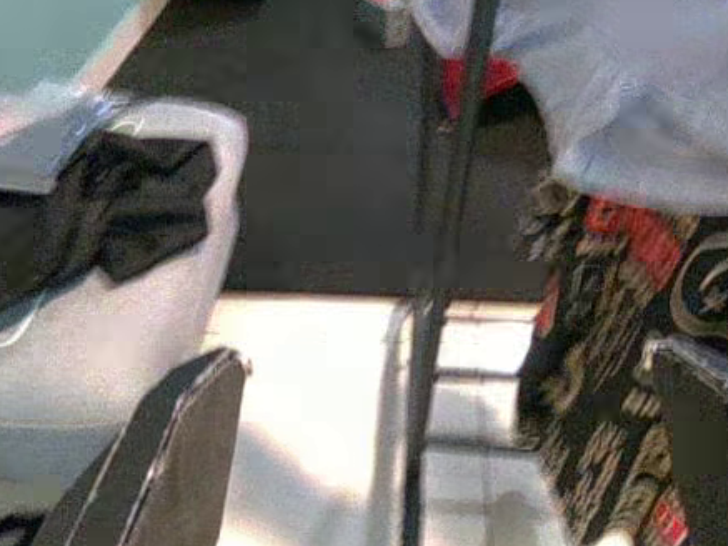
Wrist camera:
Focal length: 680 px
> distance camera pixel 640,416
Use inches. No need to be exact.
25
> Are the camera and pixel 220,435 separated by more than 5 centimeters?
yes
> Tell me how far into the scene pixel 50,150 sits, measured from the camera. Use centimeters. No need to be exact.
73
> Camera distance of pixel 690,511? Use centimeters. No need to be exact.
9
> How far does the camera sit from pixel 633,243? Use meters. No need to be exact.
0.62
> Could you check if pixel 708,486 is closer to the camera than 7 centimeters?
no
